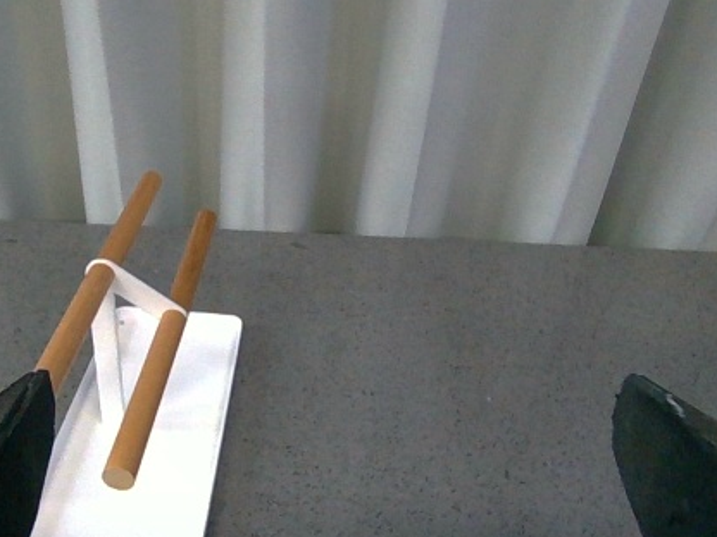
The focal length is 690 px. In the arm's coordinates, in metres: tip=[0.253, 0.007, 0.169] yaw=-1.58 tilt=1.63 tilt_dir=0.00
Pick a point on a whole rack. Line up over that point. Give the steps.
Whole rack: at (137, 522)
Spot straight below the gripper: below the image
Offset right in the image ≈ -0.077 m
Offset up in the image ≈ 0.207 m
Image right, in the arm's axes = (cos(yaw), sin(yaw)) = (cos(-1.58), sin(-1.58)) = (-0.009, -1.000)
Image up, in the arm's axes = (-sin(yaw), cos(yaw)) = (1.000, -0.009)
Move = offset right × image right + offset up × image up = -0.077 × (-0.009, -1.000) + 0.207 × (1.000, -0.009) = (0.208, 0.075) m
Goal = tip + move = (0.253, 0.007) + (0.208, 0.075) = (0.461, 0.082) m
Distance to move = √(0.208² + 0.075²) = 0.221 m
Lined up to begin with (within 0.02 m)? 0.221 ≥ 0.02, so no
